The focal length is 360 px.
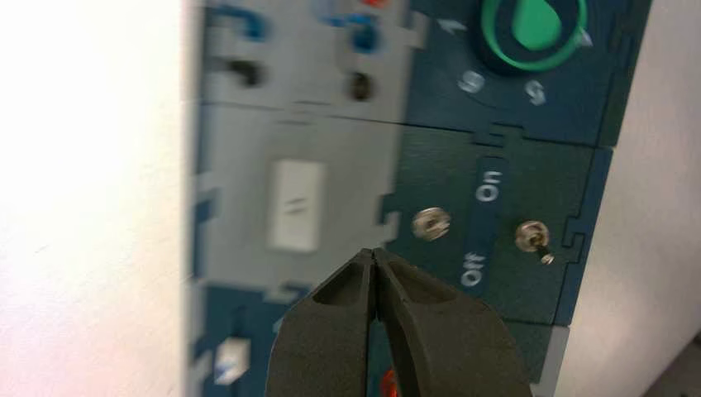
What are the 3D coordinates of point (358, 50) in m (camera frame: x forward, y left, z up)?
(0.180, -0.004, 0.076)

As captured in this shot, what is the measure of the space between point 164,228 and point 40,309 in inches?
5.61

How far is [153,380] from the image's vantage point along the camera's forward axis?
1.060ft

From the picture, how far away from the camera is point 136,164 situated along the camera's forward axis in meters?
0.29

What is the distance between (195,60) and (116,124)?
144 mm

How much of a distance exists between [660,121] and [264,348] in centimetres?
32.1

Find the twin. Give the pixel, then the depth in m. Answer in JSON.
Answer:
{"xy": [533, 238], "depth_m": 0.189}

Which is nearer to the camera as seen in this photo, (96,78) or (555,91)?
(555,91)

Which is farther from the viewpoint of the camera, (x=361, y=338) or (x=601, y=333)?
(x=601, y=333)

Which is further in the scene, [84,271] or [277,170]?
[84,271]

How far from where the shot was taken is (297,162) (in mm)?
193

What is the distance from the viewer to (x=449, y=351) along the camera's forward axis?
70mm

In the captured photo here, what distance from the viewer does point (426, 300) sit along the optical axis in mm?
89

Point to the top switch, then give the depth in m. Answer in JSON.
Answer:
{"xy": [431, 223], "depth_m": 0.194}

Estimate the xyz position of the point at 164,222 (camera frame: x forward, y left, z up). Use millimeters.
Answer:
(294, 152, -19)

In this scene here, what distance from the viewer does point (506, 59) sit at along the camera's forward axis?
159mm

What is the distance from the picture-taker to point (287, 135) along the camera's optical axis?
19.0cm

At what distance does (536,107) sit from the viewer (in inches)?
7.11
